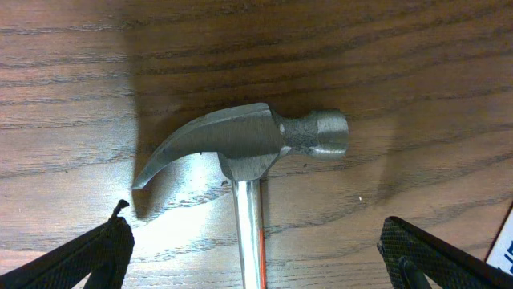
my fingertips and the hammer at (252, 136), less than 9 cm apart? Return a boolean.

true

